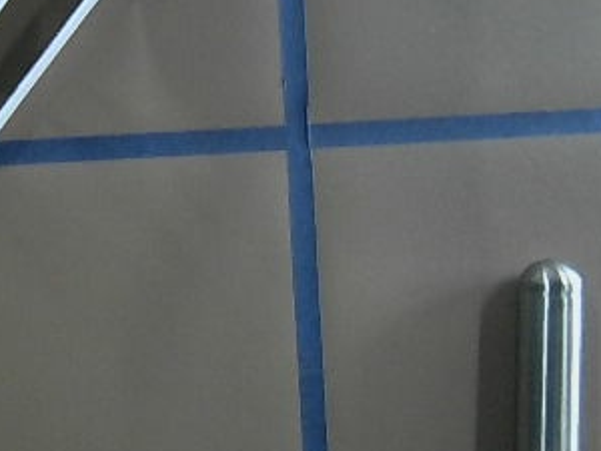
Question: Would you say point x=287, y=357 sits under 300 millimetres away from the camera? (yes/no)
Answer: No.

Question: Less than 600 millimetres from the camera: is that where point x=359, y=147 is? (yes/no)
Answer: Yes.

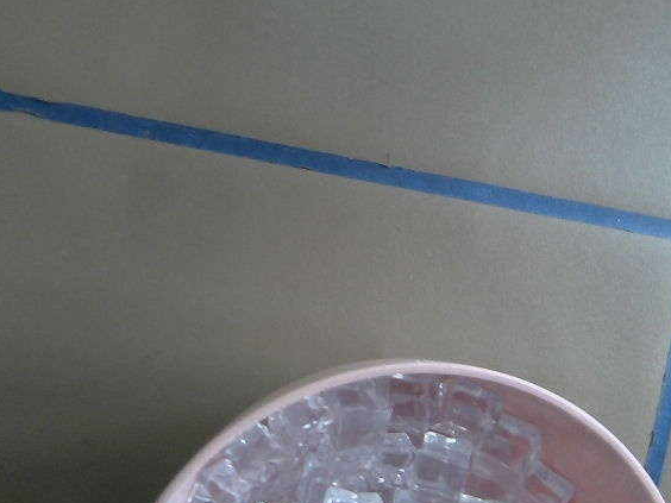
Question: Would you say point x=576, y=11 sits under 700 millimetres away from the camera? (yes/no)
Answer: Yes.

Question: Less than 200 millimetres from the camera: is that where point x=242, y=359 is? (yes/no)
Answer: No.

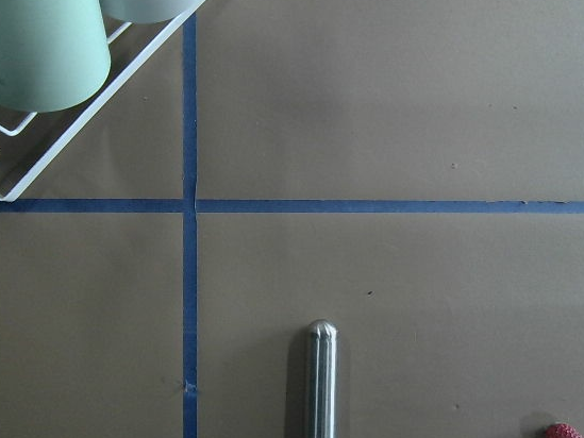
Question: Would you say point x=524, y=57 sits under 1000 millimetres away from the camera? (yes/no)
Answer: Yes.

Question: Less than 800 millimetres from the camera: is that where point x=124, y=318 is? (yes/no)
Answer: Yes.

